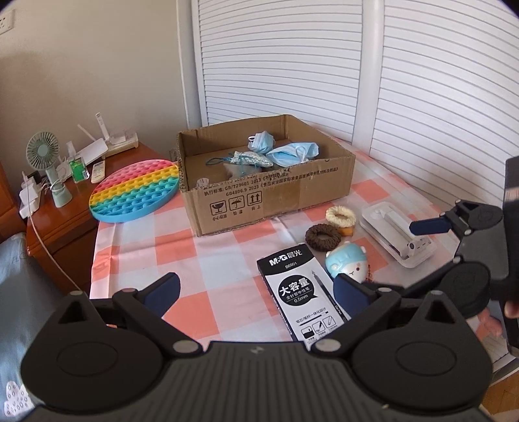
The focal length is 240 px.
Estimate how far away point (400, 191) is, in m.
0.392
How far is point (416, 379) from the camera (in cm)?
3.8
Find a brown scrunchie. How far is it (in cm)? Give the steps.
Position in the image: (323, 237)
Endpoints: (304, 236), (341, 239)
Size in the image = √((341 - 304)² + (239 - 236)²) = 37 px
Real size ≈ 4.8 cm
Distance from the camera = focal length × real size / size in the image = 240 × 4.8 / 37 = 31.1 cm
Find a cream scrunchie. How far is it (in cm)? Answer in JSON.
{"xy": [341, 217], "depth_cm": 34.9}
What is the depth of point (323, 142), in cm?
41.0
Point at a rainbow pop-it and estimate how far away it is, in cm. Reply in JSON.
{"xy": [136, 192], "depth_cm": 40.4}
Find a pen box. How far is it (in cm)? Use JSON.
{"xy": [302, 292], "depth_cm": 23.3}
